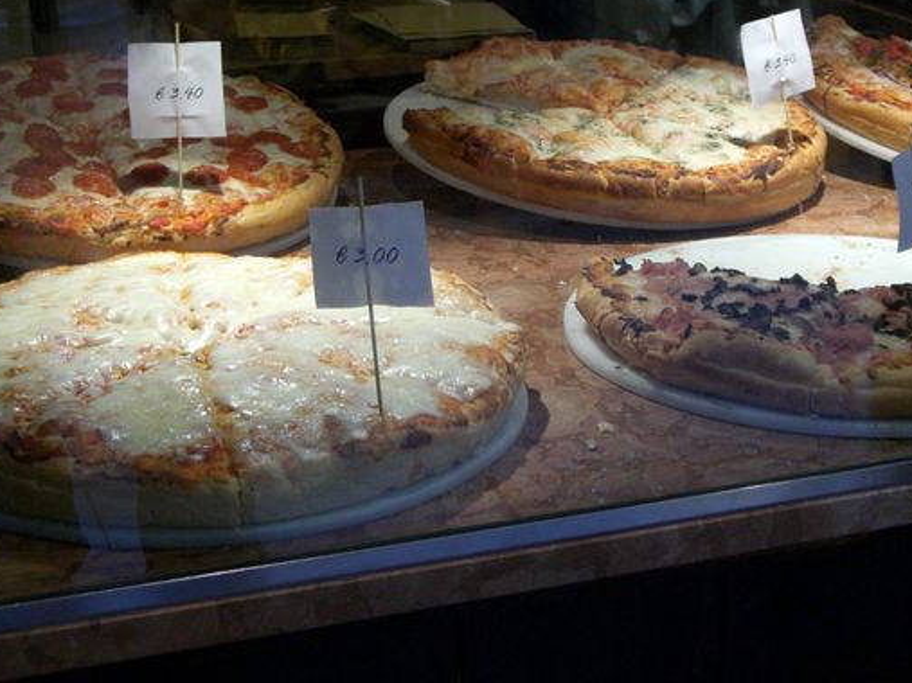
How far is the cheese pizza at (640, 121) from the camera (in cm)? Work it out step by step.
Edges: (402, 111), (822, 181)
Actual span ≈ 38.0 cm
Apparent span = sqrt((822 - 402)^2 + (181 - 111)^2) = 426 px
Focal length ≈ 1830 px
Depth = focal length * actual span / apparent span = 1830 * 38.0 / 426 = 163.2 cm
